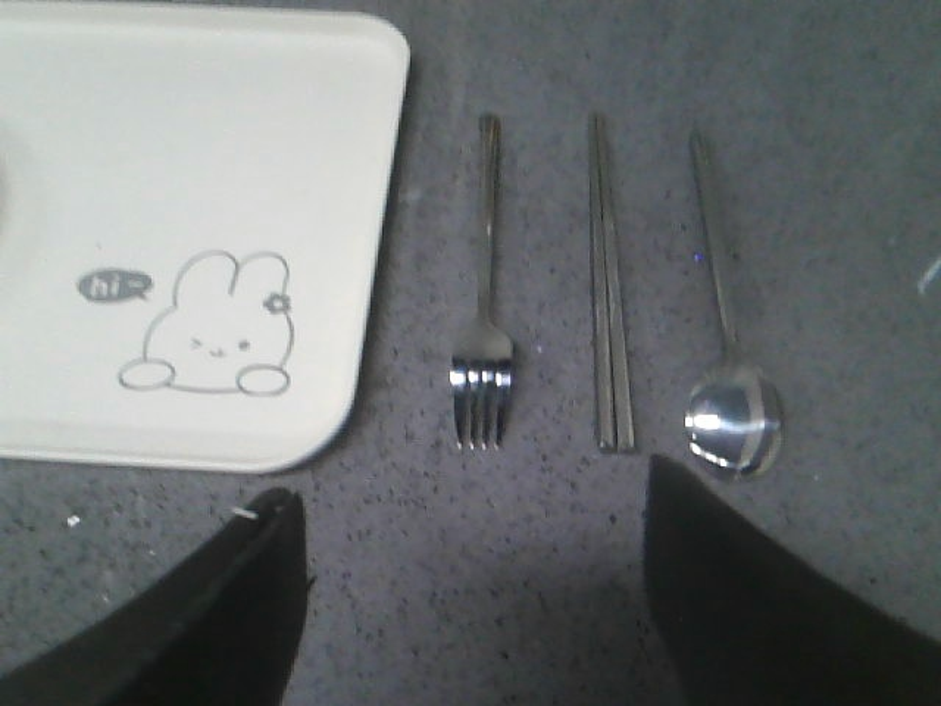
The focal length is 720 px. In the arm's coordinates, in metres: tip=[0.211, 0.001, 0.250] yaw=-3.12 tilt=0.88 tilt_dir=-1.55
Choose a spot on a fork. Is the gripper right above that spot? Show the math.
Fork: at (481, 361)
Spot straight below the gripper: (481, 647)
Gap right in the image ≈ 0.002 m
Gap up in the image ≈ 0.107 m
Image right, in the arm's axes = (cos(yaw), sin(yaw)) = (cos(-3.12), sin(-3.12)) = (-1.000, -0.022)
Image up, in the arm's axes = (-sin(yaw), cos(yaw)) = (0.022, -1.000)
Move = gap right · image right + gap up · image up = 0.002 · (-1.000, -0.022) + 0.107 · (0.022, -1.000) = (0.000, -0.107) m
New position = tip + move = (0.211, 0.001) + (0.000, -0.107) = (0.211, -0.106) m
Length of the move = √(0.000² + (-0.107)²) = 0.107 m
Lined up (within 0.02 m)? 0.107 ≥ 0.02, so no
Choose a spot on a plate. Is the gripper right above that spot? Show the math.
Plate: at (197, 153)
Spot straight below the gripper: (481, 647)
Gap right in the image ≈ -0.134 m
Gap up in the image ≈ 0.223 m
Image right, in the arm's axes = (cos(yaw), sin(yaw)) = (cos(-3.12), sin(-3.12)) = (-1.000, -0.022)
Image up, in the arm's axes = (-sin(yaw), cos(yaw)) = (0.022, -1.000)
Move = gap right · image right + gap up · image up = -0.134 · (-1.000, -0.022) + 0.223 · (0.022, -1.000) = (0.139, -0.220) m
New position = tip + move = (0.211, 0.001) + (0.139, -0.220) = (0.350, -0.219) m
Length of the move = √(0.139² + (-0.220)²) = 0.260 m
Lined up (within 0.02 m)? 0.260 ≥ 0.02, so no
